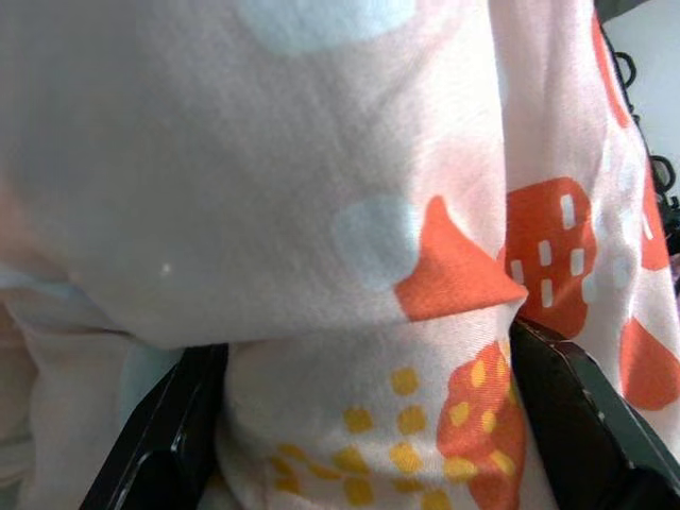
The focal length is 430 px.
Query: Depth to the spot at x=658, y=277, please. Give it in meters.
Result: 0.103 meters
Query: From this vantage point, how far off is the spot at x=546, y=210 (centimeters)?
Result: 9.7 centimeters
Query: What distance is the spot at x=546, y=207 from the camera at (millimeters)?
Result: 96 millimeters
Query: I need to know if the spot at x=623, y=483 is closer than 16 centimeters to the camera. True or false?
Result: true
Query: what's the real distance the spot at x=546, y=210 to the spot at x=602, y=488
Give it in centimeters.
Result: 5.5 centimeters
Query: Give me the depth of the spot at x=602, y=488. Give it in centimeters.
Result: 6.8 centimeters
